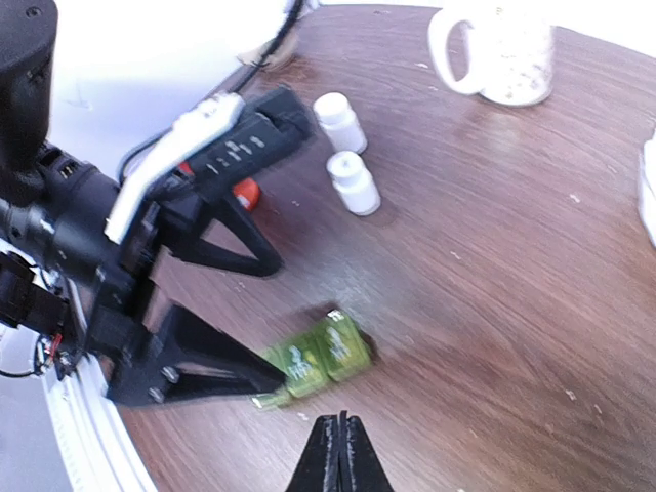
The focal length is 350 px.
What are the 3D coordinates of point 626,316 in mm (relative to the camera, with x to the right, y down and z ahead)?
(200, 49, 175)

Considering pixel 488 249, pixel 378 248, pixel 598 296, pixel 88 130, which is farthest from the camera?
pixel 88 130

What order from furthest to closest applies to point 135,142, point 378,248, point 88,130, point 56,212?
point 135,142, point 88,130, point 378,248, point 56,212

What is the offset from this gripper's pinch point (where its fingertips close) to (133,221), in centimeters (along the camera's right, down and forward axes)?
(-8.7, -6.4, 4.0)

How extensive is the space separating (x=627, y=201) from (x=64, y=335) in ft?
2.117

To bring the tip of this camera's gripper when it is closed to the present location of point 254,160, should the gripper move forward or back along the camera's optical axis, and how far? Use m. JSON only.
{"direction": "forward", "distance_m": 0.035}

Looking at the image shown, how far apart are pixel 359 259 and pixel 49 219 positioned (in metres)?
0.218

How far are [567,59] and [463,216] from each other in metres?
0.268

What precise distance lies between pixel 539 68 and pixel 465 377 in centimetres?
27.5

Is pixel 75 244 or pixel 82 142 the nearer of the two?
pixel 75 244

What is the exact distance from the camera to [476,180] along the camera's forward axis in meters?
0.274

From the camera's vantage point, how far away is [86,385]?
31.4 cm

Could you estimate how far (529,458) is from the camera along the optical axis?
16.0cm

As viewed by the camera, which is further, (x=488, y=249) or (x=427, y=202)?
(x=427, y=202)

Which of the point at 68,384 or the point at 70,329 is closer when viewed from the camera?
the point at 68,384

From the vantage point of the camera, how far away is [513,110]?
11.74 inches

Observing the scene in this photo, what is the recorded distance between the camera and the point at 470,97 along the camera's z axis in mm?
327

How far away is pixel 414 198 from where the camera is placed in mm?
288

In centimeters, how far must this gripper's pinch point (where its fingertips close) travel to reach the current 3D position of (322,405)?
14.8

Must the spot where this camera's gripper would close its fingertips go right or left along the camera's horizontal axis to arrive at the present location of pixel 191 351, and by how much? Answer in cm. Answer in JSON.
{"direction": "left", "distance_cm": 5.6}

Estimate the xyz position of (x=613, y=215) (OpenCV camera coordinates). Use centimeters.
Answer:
(22.0, -2.2, 21.1)

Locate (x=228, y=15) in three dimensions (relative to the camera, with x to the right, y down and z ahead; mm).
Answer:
(-209, -452, 567)

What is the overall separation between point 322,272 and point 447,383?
133 millimetres

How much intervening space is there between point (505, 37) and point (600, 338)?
247mm

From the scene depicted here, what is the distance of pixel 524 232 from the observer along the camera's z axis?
0.236 metres

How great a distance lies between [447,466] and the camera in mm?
177

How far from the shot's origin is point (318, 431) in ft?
0.264
